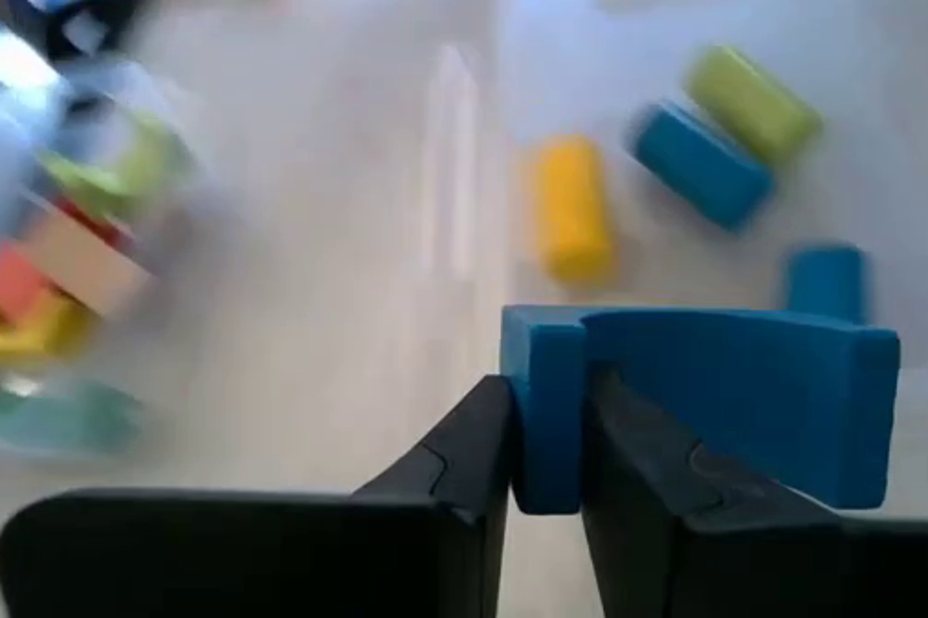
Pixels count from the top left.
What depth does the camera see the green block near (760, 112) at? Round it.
Somewhere near 0.25 meters.
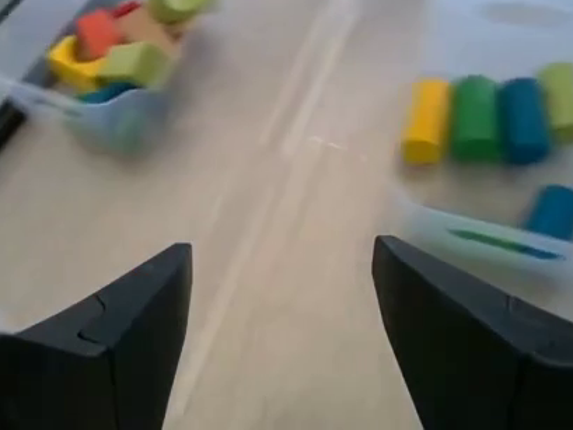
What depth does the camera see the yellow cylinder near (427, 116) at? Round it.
Somewhere near 0.33 meters.
